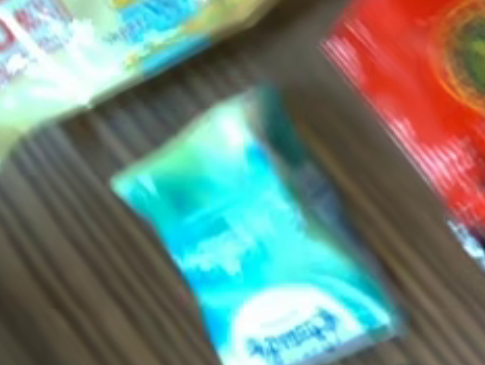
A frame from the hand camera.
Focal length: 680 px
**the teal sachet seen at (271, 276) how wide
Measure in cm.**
5.0cm

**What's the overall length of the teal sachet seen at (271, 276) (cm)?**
7.4cm

